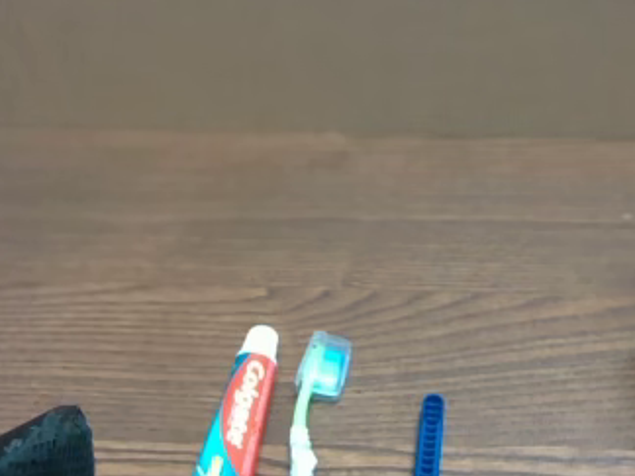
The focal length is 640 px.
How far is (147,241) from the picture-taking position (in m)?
0.470

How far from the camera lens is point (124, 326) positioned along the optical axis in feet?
1.288

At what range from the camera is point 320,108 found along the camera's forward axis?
1.995 feet

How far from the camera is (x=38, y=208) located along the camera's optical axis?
0.521m

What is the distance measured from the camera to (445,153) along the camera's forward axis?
0.572 metres

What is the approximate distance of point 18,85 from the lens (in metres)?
0.639

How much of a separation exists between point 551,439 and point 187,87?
461 millimetres

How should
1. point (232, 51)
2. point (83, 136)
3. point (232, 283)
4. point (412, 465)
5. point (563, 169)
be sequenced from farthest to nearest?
point (83, 136), point (232, 51), point (563, 169), point (232, 283), point (412, 465)

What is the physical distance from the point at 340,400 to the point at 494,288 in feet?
0.433

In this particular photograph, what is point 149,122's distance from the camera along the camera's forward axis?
0.641 meters

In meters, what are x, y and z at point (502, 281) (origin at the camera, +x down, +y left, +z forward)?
(0.028, -0.121, 0.405)

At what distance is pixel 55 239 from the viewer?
48.0 cm

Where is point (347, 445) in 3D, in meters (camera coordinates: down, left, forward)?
(0.098, -0.015, 0.304)

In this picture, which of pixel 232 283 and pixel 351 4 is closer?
pixel 232 283

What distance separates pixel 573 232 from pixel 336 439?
0.811 ft

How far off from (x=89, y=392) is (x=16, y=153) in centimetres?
34.0

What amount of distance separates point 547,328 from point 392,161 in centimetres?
24.2

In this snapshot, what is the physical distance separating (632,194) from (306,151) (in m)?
0.286

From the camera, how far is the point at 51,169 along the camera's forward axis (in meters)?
0.579

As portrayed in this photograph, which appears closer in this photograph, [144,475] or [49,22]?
[144,475]

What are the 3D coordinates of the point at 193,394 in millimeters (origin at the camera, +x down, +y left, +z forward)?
(80, 62, 340)

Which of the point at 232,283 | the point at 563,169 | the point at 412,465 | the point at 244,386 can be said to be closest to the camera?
the point at 412,465

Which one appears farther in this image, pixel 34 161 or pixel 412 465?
pixel 34 161
